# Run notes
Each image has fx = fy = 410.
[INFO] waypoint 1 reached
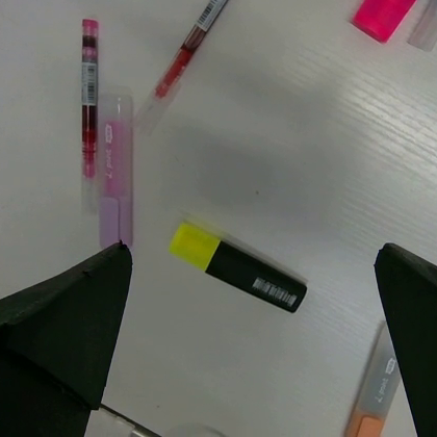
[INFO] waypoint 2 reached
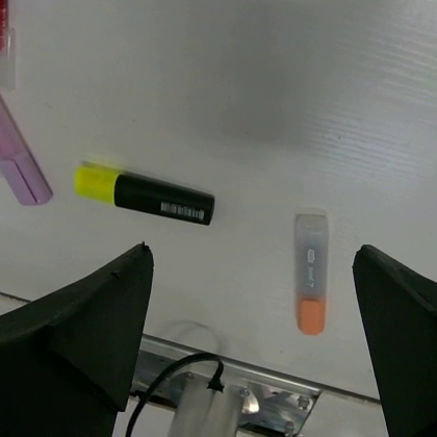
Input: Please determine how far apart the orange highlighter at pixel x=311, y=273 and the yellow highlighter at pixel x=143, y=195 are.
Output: 140 millimeters
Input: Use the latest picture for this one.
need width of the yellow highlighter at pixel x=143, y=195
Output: 27 millimeters
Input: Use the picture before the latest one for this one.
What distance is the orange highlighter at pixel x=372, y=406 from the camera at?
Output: 310 millimeters
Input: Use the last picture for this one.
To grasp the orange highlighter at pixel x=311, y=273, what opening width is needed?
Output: 26 millimeters
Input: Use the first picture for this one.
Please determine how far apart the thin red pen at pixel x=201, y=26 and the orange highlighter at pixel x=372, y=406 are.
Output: 303 millimeters
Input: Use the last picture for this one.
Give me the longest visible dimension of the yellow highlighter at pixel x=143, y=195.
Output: 107 millimeters
